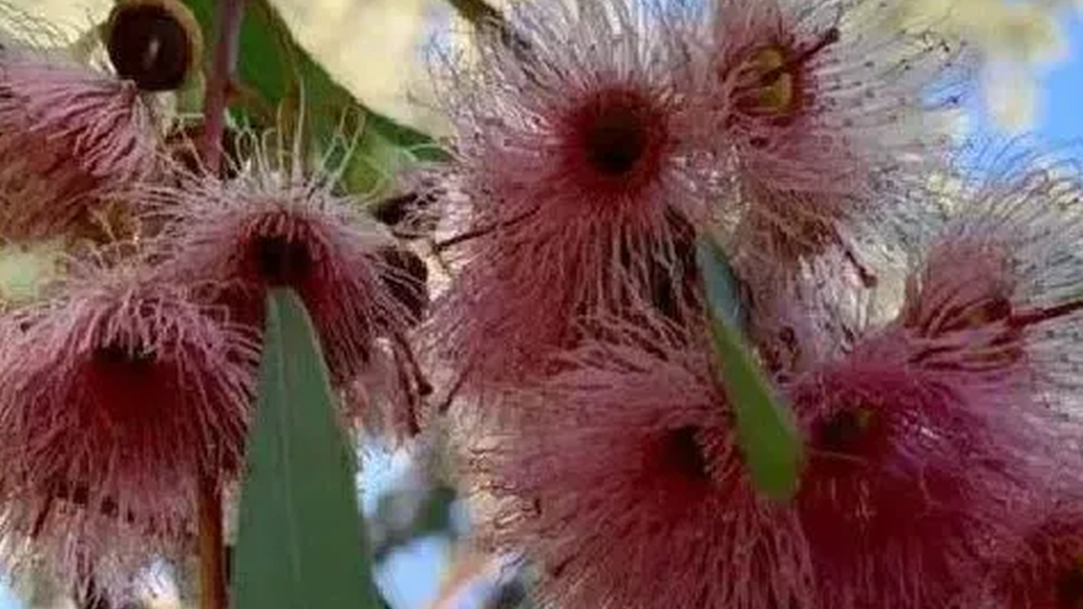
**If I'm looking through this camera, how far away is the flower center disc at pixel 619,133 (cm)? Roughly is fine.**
31 cm.

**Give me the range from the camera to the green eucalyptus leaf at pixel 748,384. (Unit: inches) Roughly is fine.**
11 in.

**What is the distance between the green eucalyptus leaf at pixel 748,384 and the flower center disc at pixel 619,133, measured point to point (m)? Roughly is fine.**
0.05 m.

